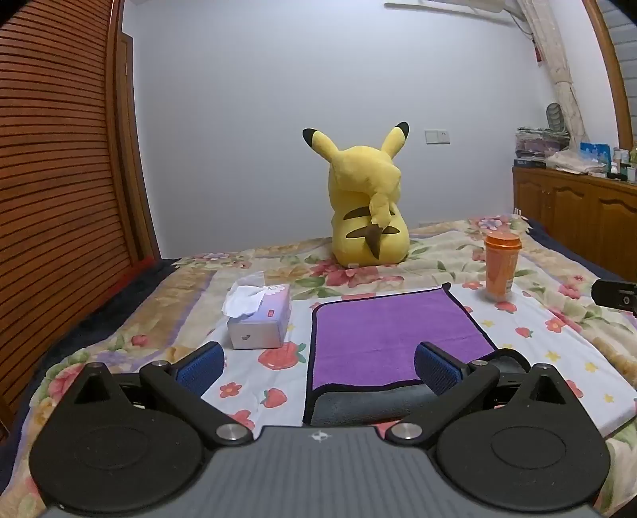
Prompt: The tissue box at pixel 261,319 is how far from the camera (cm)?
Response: I'd estimate 48 cm.

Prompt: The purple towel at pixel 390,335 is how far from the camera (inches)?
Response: 19 in from the camera.

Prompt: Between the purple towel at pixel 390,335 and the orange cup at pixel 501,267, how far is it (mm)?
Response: About 268 mm apart.

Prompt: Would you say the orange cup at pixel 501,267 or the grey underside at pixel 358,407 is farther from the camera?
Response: The orange cup is farther.

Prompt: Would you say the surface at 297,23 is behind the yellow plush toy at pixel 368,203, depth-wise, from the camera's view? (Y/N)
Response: Y

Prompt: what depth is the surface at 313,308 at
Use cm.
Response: 63 cm or so.

